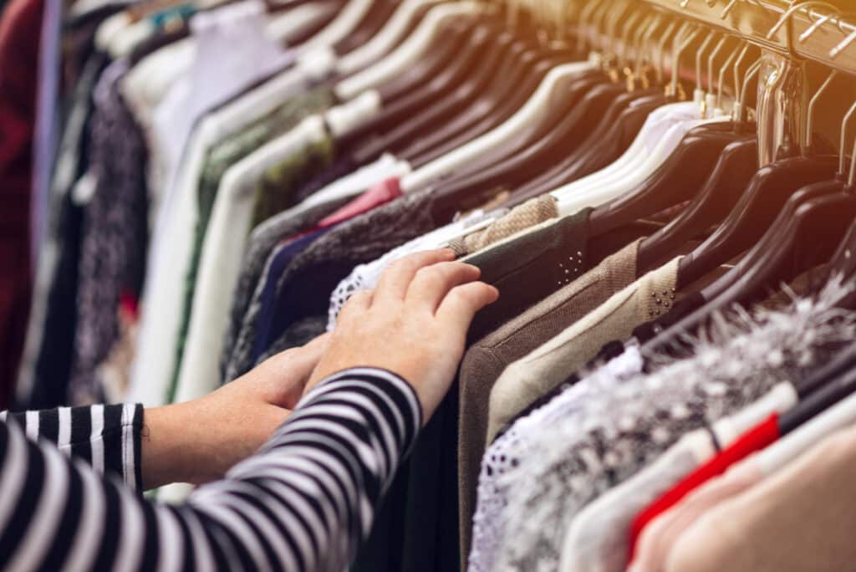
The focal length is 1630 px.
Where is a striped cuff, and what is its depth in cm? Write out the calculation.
Pixel: (386, 388)
Opposite edges: (325, 379), (421, 412)
Size in the image = sqrt((421 - 325)^2 + (412 - 379)^2) = 102 px
True size: about 8.2 cm
Distance from the camera = focal length * true size / size in the image = 1630 * 8.2 / 102 = 131.0 cm
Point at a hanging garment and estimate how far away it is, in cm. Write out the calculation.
Pixel: (59, 263)
Opposite edges: (38, 406), (93, 55)
Size in the image = sqrt((93 - 38)^2 + (406 - 55)^2) = 355 px
True size: about 57.6 cm
Distance from the camera = focal length * true size / size in the image = 1630 * 57.6 / 355 = 264.5 cm
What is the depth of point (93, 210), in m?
2.490
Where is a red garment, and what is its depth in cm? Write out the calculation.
Pixel: (707, 472)
Opposite edges: (630, 533), (777, 420)
Size in the image = sqrt((777 - 630)^2 + (533 - 420)^2) = 185 px
True size: about 14.2 cm
Distance from the camera = focal length * true size / size in the image = 1630 * 14.2 / 185 = 125.1 cm
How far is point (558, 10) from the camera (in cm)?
209.9
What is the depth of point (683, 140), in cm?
161.6
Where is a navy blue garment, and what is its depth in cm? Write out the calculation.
Pixel: (270, 289)
Opposite edges: (252, 361), (306, 235)
Size in the image = sqrt((306 - 252)^2 + (361 - 235)^2) = 137 px
True size: about 14.8 cm
Distance from the camera = focal length * true size / size in the image = 1630 * 14.8 / 137 = 176.1 cm
